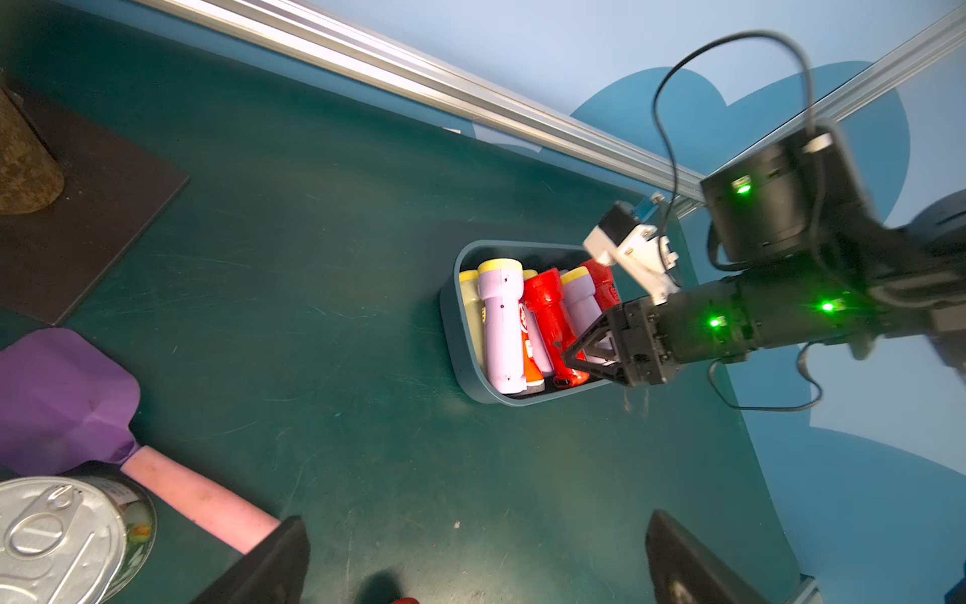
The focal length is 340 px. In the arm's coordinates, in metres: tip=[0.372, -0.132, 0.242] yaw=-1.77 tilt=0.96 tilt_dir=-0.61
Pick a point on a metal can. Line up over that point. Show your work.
Metal can: at (108, 531)
Spot straight below the gripper: (340, 480)
Error right in the picture ≈ -0.121 m
Error up in the picture ≈ -0.018 m
Picture right, in the arm's axes = (cos(yaw), sin(yaw)) = (cos(-1.77), sin(-1.77)) = (-0.198, -0.980)
Picture up, in the arm's axes = (-sin(yaw), cos(yaw)) = (0.980, -0.198)
Move = error right * picture right + error up * picture up = -0.121 * (-0.198, -0.980) + (-0.018) * (0.980, -0.198) = (0.006, 0.122) m
Goal = tip + move = (0.372, -0.132) + (0.006, 0.122) = (0.378, -0.010) m
Distance to move = sqrt(0.006^2 + 0.122^2) = 0.122 m
Lined up before the move (within 0.02 m)? 0.122 >= 0.02, so no
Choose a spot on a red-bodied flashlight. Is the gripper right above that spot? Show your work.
Red-bodied flashlight: at (541, 288)
Spot straight below the gripper: (340, 480)
Error right in the picture ≈ 0.168 m
Error up in the picture ≈ 0.177 m
Picture right, in the arm's axes = (cos(yaw), sin(yaw)) = (cos(-1.77), sin(-1.77)) = (-0.198, -0.980)
Picture up, in the arm's axes = (-sin(yaw), cos(yaw)) = (0.980, -0.198)
Move = error right * picture right + error up * picture up = 0.168 * (-0.198, -0.980) + 0.177 * (0.980, -0.198) = (0.140, -0.200) m
Goal = tip + move = (0.372, -0.132) + (0.140, -0.200) = (0.512, -0.332) m
Distance to move = sqrt(0.140^2 + (-0.200)^2) = 0.244 m
Lined up (within 0.02 m)? 0.244 >= 0.02, so no
